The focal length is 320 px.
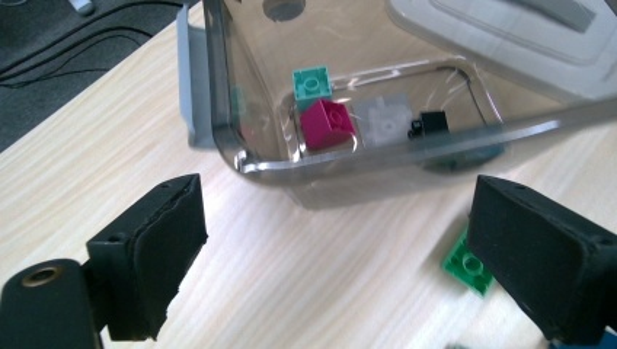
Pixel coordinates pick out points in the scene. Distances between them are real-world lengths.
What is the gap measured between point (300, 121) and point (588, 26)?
0.932ft

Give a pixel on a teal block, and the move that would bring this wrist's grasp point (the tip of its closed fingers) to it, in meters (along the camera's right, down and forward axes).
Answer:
[313, 82], offset (-0.005, -0.088, 0.167)

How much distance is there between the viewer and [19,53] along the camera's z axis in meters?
1.268

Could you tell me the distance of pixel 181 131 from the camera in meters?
0.307

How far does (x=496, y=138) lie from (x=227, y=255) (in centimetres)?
20.8

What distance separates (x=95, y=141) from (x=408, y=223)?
12.06 inches

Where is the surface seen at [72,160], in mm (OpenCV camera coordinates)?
(-230, -13, 306)

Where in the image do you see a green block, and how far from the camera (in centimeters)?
(466, 263), 22.2 centimeters

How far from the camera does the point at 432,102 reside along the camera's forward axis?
29.2cm

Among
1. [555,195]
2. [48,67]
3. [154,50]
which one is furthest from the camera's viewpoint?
[48,67]

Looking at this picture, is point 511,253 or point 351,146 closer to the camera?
point 511,253

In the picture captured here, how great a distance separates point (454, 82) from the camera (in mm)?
298

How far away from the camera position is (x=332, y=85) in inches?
12.06

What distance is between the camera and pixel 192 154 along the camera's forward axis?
0.296 m

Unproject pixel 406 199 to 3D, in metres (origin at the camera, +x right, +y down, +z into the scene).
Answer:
(0.083, 0.021, 0.260)

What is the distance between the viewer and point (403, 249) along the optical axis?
9.72 inches

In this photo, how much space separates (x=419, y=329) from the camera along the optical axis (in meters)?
0.226

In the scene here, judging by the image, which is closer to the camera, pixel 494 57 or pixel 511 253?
pixel 511 253

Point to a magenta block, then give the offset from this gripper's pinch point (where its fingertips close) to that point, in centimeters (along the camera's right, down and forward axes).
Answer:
[329, 124], offset (0.8, -4.8, 15.0)

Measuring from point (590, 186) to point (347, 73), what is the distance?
0.742 feet
